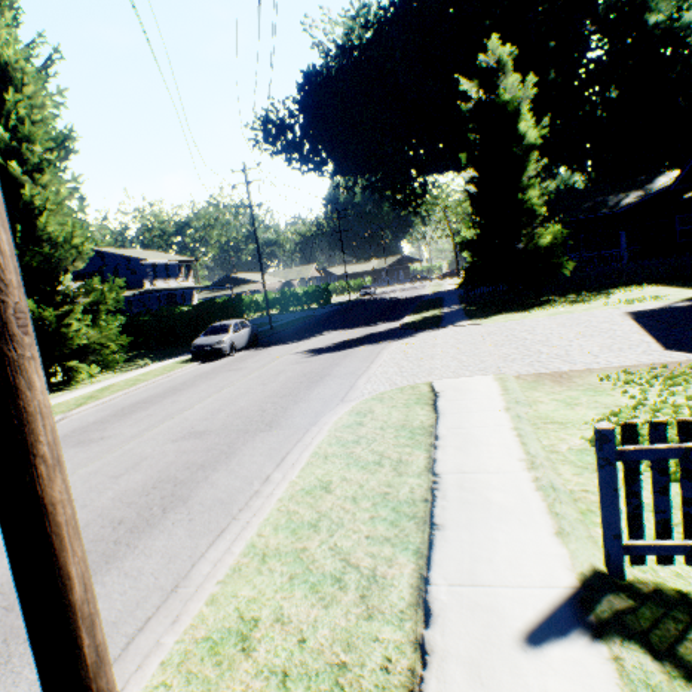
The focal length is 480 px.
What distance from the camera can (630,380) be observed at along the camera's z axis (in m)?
9.44

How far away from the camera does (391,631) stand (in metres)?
3.58

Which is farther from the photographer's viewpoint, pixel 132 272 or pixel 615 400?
pixel 132 272

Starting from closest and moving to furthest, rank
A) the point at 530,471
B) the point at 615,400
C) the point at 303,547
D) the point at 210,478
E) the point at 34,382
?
the point at 34,382
the point at 303,547
the point at 530,471
the point at 210,478
the point at 615,400

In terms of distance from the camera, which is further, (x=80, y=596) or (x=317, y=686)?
(x=317, y=686)

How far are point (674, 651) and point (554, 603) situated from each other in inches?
28.9

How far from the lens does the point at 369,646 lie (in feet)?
11.3

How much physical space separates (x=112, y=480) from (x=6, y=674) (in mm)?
4350

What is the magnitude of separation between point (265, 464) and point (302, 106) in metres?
50.4

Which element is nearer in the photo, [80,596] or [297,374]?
[80,596]

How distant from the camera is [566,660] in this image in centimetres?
319

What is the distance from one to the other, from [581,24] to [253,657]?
5655 cm

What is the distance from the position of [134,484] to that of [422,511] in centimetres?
484

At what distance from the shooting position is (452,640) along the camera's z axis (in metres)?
3.44

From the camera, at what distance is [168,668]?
11.2 ft

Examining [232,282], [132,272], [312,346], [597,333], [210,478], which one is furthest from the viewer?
[232,282]

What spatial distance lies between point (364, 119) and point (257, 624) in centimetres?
4756

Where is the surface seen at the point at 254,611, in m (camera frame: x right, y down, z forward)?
(-0.79, 2.26, 3.97)

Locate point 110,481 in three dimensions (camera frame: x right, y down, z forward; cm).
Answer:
(-402, 231, 777)

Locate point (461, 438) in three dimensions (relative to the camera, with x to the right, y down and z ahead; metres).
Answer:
(1.73, 1.43, 7.42)

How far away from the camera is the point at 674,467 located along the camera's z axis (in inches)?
233

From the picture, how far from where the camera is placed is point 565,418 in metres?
8.03

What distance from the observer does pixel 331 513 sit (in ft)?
18.2
